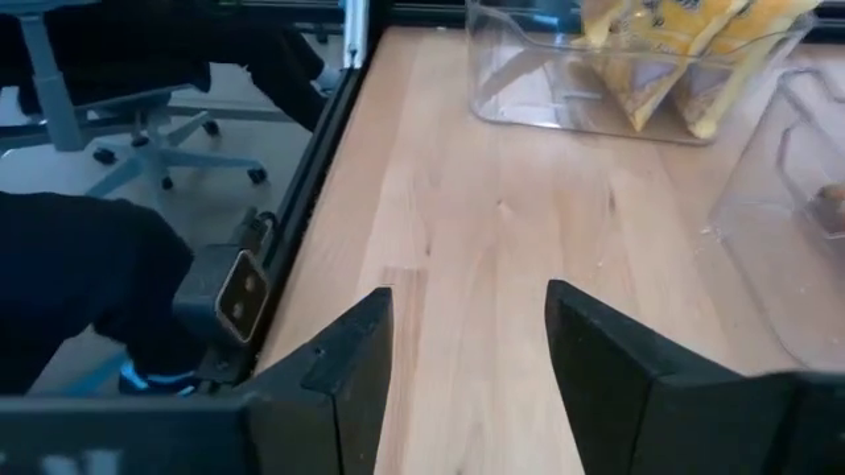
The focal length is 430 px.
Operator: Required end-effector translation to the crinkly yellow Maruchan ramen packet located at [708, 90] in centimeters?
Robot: right by 23.1, up by 4.7, forward by 28.6
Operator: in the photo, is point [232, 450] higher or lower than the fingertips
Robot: lower
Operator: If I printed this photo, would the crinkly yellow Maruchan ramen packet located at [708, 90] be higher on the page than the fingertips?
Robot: yes
